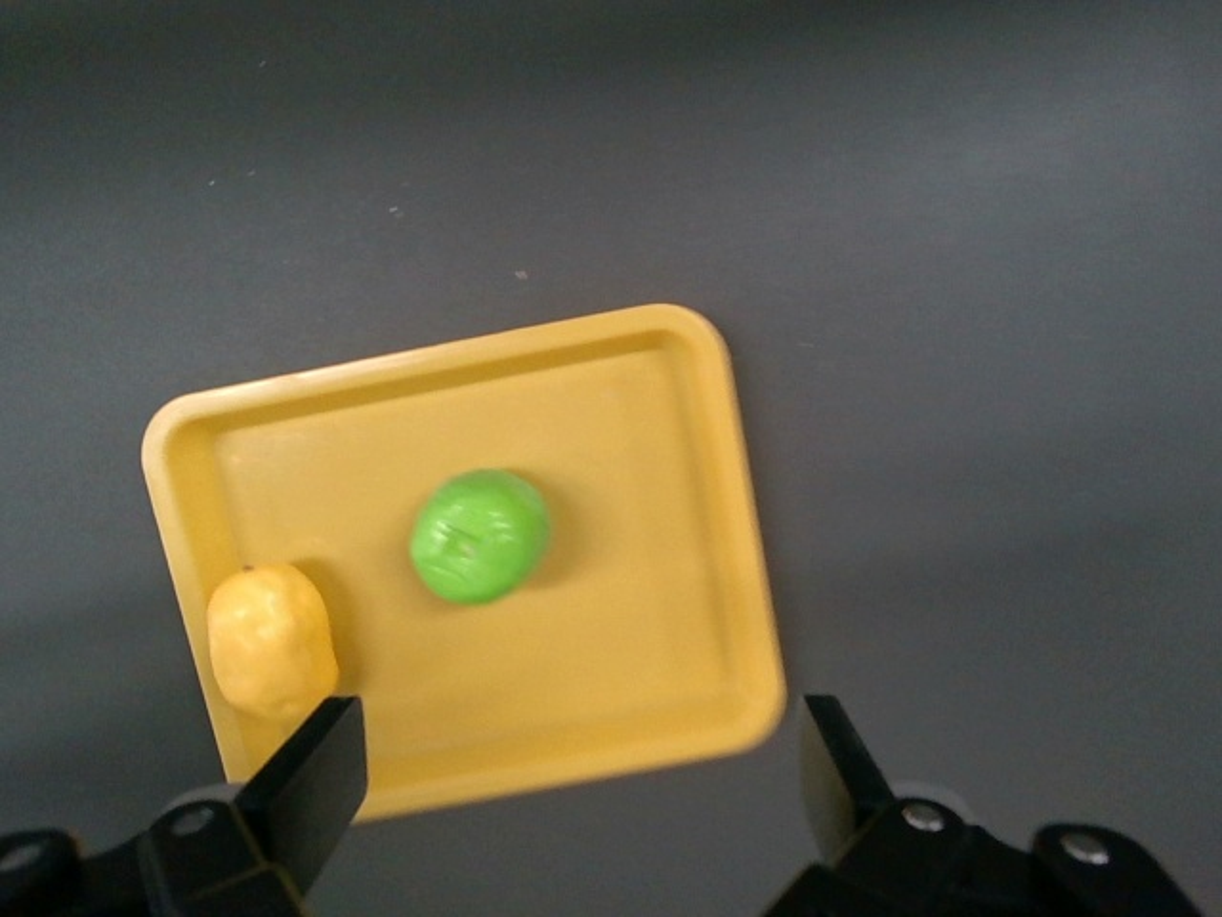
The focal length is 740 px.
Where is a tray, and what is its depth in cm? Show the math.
Location: (631, 660)
Opposite edges: (424, 349), (507, 792)
Span in the image = sqrt((507 - 424)**2 + (792 - 349)**2) = 451 px
True span ~ 26.0 cm
Depth = focal length * true span / span in the image = 740 * 26.0 / 451 = 42.7 cm
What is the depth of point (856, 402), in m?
0.434
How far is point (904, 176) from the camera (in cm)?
42.0
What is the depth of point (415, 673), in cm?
44.7
